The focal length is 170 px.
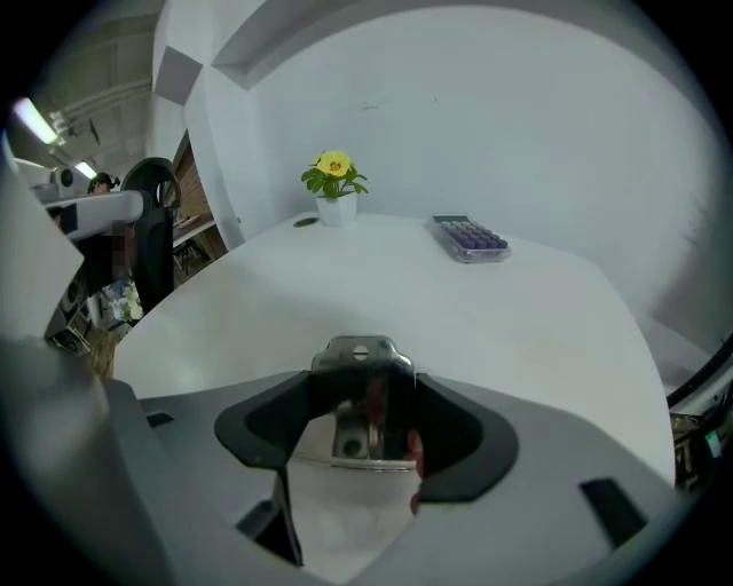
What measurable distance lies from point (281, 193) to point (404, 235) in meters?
0.650

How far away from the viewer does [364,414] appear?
96 millimetres

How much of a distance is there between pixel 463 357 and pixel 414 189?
44.6 cm

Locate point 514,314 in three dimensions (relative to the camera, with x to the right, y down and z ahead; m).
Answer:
(0.160, 0.027, 0.155)

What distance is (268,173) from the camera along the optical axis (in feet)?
2.009

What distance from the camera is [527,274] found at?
20.4 centimetres

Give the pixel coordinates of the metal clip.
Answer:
(362, 356)

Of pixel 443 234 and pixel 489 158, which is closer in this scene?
pixel 443 234

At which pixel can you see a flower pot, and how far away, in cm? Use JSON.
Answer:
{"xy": [333, 190], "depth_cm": 30.2}

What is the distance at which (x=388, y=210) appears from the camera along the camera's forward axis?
19.56 inches

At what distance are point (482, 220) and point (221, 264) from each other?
2.029ft

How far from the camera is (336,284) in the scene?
0.214 m

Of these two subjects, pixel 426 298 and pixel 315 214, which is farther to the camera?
pixel 315 214

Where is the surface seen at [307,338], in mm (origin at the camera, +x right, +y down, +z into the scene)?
(-57, 45, 154)

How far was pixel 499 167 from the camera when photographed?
28.7cm

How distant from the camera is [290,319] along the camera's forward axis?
0.568ft

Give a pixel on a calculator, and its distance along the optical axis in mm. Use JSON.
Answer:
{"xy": [470, 237], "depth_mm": 228}

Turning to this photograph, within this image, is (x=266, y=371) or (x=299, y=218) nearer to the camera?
(x=266, y=371)

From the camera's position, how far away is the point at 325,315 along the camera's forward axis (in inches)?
6.92

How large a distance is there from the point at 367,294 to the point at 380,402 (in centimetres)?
11.8
